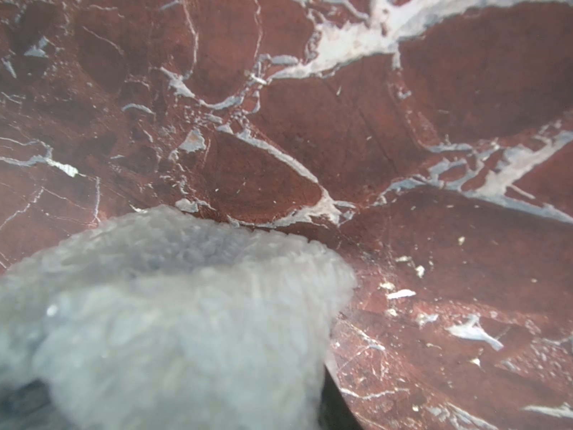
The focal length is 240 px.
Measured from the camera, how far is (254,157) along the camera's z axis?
0.12m

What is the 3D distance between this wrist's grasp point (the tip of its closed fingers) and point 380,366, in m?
0.08

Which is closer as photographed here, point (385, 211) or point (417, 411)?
point (385, 211)

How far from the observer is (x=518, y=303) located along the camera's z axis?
0.412 ft

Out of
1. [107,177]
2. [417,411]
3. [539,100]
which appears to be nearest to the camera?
[539,100]

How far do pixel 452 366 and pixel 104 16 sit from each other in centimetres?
23.9

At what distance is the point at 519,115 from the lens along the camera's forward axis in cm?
10.4

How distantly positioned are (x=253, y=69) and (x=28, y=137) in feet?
0.45

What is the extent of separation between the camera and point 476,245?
0.12 meters

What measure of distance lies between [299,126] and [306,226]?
4.5cm

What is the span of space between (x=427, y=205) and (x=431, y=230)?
0.45 inches

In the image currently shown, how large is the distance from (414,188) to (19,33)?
0.21 metres

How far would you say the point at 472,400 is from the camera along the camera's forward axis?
0.467ft

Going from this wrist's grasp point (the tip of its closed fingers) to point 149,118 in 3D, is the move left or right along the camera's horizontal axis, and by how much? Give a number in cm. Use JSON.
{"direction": "left", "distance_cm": 6.0}

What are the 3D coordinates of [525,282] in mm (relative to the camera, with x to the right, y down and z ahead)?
(108, 28, 123)

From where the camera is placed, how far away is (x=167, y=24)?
103 mm

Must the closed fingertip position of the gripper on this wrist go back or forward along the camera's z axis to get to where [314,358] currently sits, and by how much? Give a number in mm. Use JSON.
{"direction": "back", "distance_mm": 19}

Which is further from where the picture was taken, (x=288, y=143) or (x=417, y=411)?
(x=417, y=411)

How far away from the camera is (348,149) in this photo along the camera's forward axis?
4.42 inches

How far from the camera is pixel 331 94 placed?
0.350 ft

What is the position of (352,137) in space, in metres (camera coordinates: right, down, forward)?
(0.028, -0.032, 0.111)

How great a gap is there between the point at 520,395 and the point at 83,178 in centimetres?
25.8

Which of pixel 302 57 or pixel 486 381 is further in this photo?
pixel 486 381

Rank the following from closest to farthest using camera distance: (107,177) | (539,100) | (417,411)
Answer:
(539,100)
(107,177)
(417,411)

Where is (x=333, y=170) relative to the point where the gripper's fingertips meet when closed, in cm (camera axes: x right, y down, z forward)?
(3.1, -6.9, 2.0)

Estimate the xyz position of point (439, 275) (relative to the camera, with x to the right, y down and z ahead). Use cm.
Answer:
(7.2, 2.7, 12.5)

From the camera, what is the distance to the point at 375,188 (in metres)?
0.12
